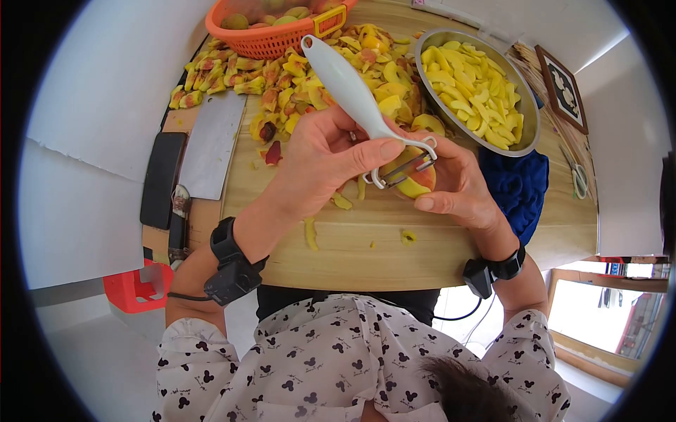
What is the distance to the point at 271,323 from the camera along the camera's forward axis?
383mm

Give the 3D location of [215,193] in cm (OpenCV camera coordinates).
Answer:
(-18.7, -1.7, 26.2)

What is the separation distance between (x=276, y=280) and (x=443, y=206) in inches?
8.88

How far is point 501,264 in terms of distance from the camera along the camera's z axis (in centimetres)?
23.4

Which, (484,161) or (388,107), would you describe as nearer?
(388,107)

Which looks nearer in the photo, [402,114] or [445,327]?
[402,114]

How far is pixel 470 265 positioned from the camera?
0.257 m

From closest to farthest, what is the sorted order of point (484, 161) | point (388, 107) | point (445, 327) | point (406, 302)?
1. point (388, 107)
2. point (484, 161)
3. point (406, 302)
4. point (445, 327)

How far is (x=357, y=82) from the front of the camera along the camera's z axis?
144 millimetres

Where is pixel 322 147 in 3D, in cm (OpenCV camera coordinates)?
(-2.0, -4.6, 16.5)

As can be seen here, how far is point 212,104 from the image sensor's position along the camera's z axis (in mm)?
283

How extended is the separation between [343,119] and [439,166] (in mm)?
122

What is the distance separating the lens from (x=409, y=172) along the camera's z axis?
0.177 meters

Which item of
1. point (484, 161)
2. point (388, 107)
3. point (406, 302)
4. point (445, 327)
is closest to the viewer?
point (388, 107)

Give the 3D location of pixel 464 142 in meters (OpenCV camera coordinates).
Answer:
(0.187, -0.102, 0.302)

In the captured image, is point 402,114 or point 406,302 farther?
point 406,302

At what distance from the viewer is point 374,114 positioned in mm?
150

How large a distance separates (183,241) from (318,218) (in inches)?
8.16

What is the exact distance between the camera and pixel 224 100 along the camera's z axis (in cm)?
28.6

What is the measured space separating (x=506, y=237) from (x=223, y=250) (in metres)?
0.328

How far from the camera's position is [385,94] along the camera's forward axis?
25.0 centimetres

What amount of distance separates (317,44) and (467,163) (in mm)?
179

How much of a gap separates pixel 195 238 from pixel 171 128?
0.673 ft
